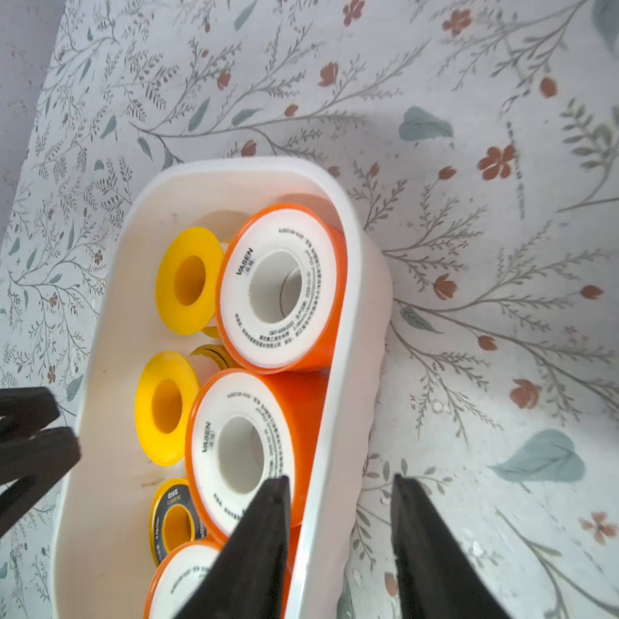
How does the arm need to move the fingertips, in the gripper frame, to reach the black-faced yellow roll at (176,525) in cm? left: 10.3cm, then down: 12.5cm, then forward: 7.2cm
